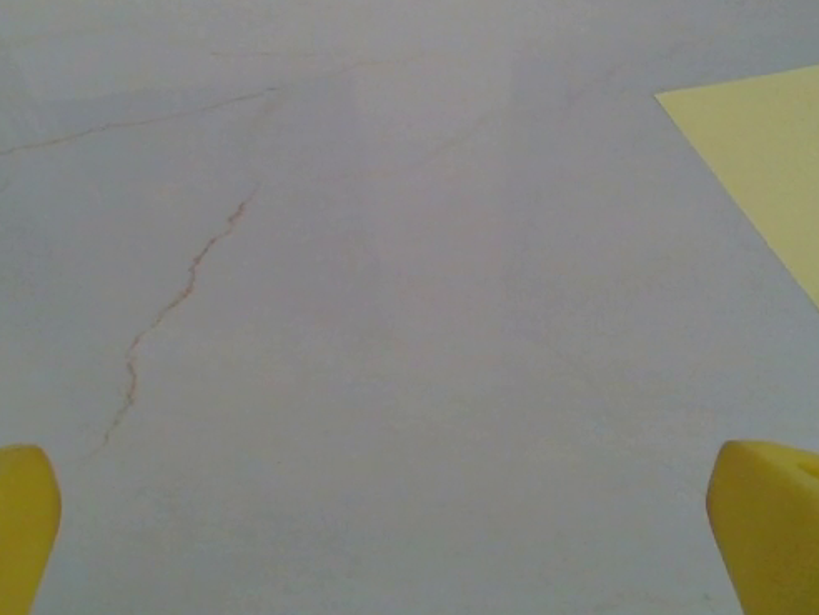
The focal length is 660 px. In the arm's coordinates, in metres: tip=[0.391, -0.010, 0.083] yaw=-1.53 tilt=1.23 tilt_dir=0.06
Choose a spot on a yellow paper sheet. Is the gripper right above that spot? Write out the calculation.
Yellow paper sheet: at (803, 144)
Spot straight below the gripper: (406, 613)
Gap right in the picture ≈ 0.145 m
Gap up in the picture ≈ 0.140 m
Picture right, in the arm's axes = (cos(yaw), sin(yaw)) = (cos(-1.53), sin(-1.53)) = (0.041, -0.999)
Picture up, in the arm's axes = (-sin(yaw), cos(yaw)) = (0.999, 0.041)
Move = gap right × picture right + gap up × picture up = 0.145 × (0.041, -0.999) + 0.140 × (0.999, 0.041) = (0.146, -0.139) m
Target = tip + move = (0.391, -0.010) + (0.146, -0.139) = (0.537, -0.149) m
Distance to move = √(0.146² + (-0.139)²) = 0.202 m
Lined up (within 0.02 m)? 0.202 ≥ 0.02, so no
